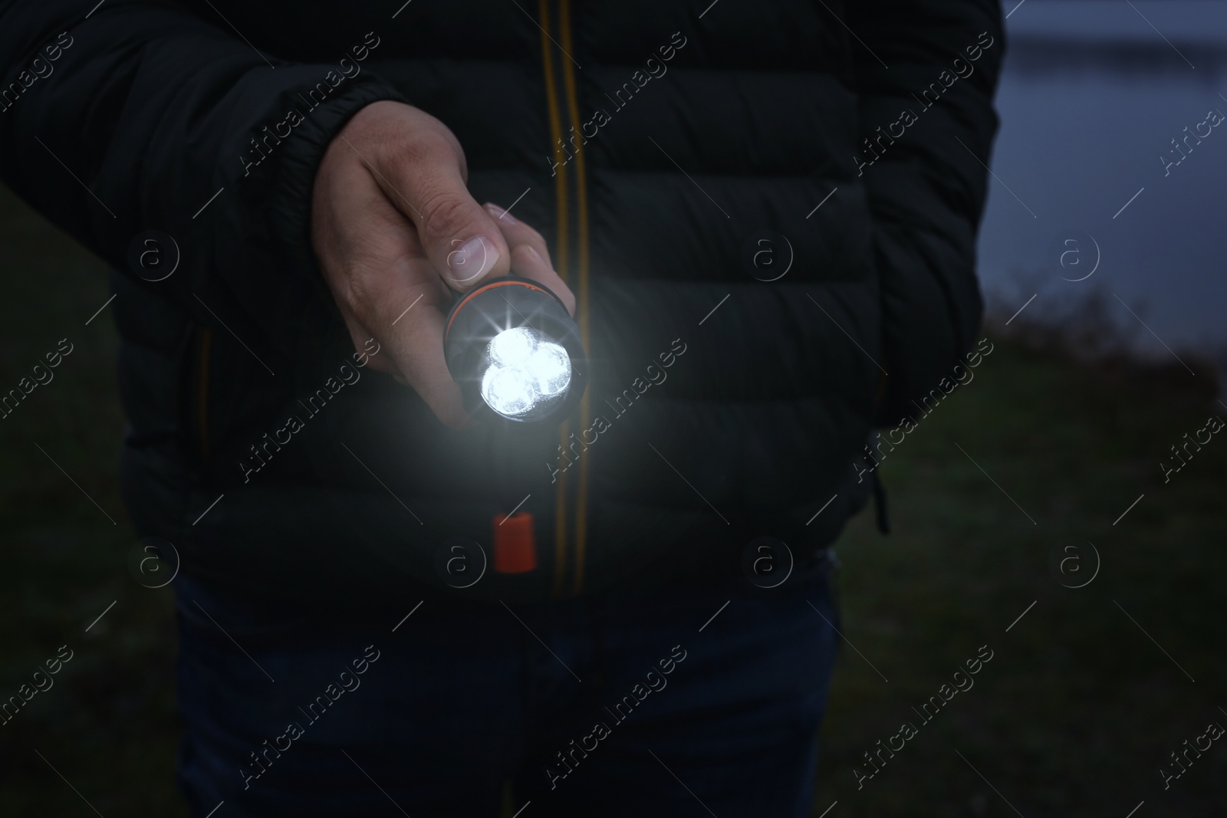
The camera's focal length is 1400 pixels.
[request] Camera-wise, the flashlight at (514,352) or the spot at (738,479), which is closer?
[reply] That would be the flashlight at (514,352).
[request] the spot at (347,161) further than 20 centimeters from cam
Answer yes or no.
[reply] Yes.
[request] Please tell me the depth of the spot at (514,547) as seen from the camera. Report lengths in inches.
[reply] The depth is 23.9 inches.
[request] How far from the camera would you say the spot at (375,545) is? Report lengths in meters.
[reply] Its depth is about 0.614 meters.
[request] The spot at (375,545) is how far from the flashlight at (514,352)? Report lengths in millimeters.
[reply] I'd say 190 millimeters.
